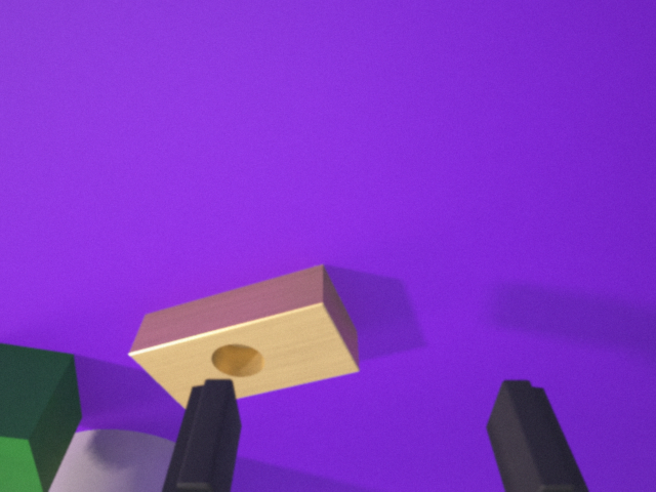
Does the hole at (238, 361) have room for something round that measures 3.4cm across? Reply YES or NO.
NO
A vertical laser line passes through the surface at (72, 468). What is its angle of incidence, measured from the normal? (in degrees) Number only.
88
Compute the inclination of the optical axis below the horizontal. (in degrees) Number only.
51
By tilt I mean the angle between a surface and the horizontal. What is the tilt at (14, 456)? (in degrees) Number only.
0
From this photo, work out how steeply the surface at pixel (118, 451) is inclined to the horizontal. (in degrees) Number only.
88
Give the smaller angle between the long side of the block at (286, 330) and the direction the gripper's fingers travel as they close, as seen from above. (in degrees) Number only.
20
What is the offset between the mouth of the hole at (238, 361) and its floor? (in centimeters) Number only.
1.5
